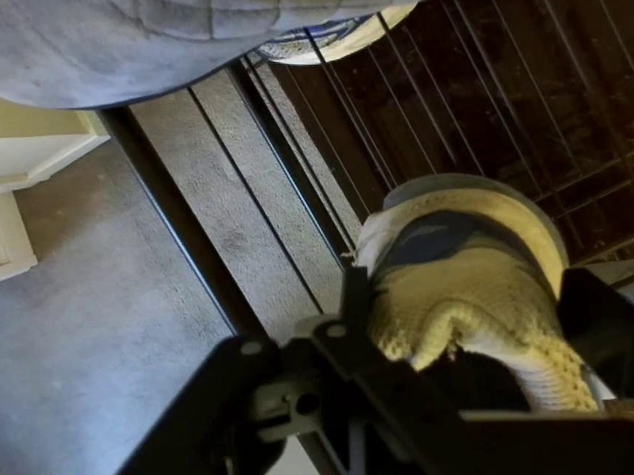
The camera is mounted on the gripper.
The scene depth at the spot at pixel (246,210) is 1.494 m.
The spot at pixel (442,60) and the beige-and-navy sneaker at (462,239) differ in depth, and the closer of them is the beige-and-navy sneaker at (462,239).
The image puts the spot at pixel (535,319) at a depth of 0.137 m.
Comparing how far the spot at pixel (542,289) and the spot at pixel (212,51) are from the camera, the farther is the spot at pixel (212,51).
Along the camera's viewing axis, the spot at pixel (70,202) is 1.704 m out.
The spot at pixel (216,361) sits 0.112 m from the camera.
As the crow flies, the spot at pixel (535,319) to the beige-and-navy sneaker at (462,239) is 0.031 m.
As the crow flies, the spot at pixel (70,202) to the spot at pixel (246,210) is 0.585 m.
